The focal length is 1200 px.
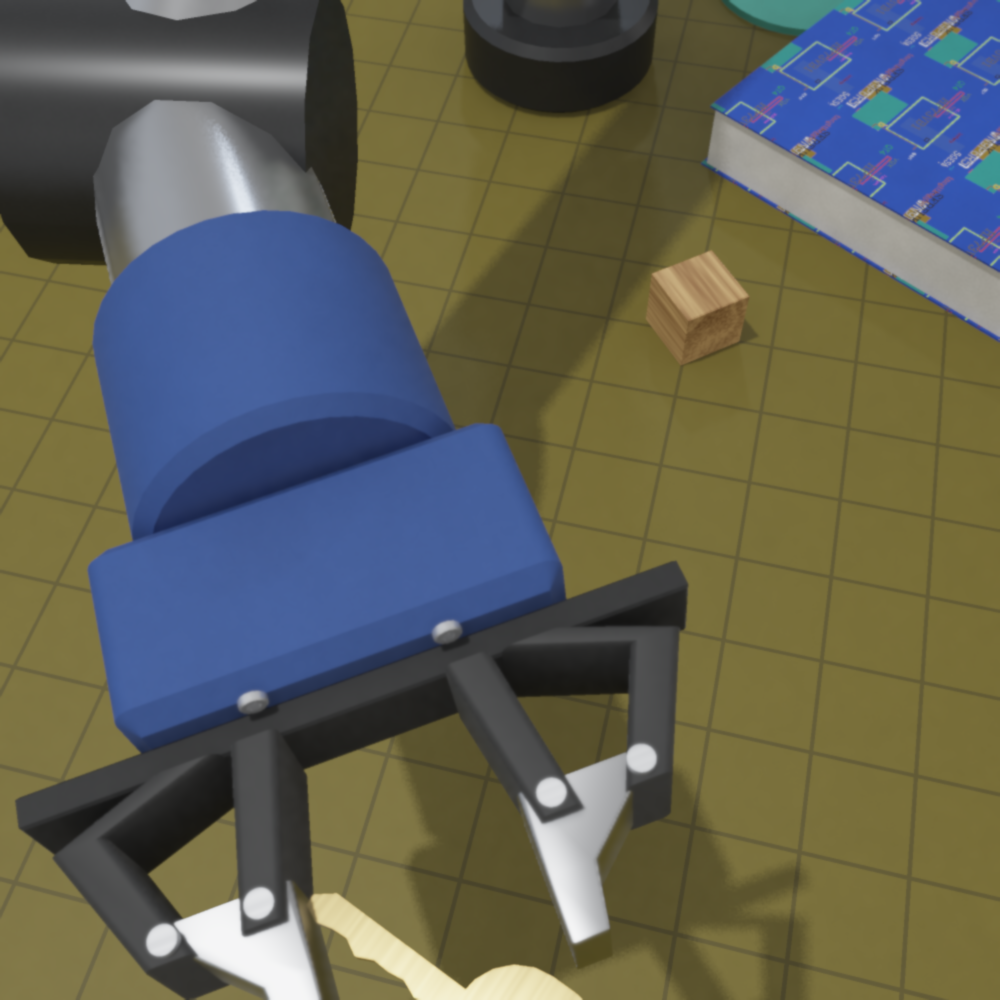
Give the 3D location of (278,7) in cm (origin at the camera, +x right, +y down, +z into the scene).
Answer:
(-5.0, -11.2, 27.4)

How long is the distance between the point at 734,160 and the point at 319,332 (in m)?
0.352

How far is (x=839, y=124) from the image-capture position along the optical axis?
50.3 cm

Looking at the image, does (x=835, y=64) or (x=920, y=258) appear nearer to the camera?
(x=920, y=258)

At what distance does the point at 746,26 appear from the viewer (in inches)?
23.20

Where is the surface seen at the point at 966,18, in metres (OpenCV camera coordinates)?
(0.209, -0.215, 0.539)

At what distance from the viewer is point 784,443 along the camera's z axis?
45.4 centimetres

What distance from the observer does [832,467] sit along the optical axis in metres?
0.448

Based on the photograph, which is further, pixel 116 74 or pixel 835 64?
pixel 835 64

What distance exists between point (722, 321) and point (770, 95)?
0.118m

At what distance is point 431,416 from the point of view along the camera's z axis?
0.223m

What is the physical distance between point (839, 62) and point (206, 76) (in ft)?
1.139

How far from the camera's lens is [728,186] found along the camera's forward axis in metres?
0.529

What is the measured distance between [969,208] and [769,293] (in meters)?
0.083

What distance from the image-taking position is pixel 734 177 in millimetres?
530

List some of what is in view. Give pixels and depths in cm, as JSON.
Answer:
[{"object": "block", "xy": [696, 307], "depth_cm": 45.6}]

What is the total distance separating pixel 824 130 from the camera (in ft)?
1.643

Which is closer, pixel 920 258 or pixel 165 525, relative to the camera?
pixel 165 525
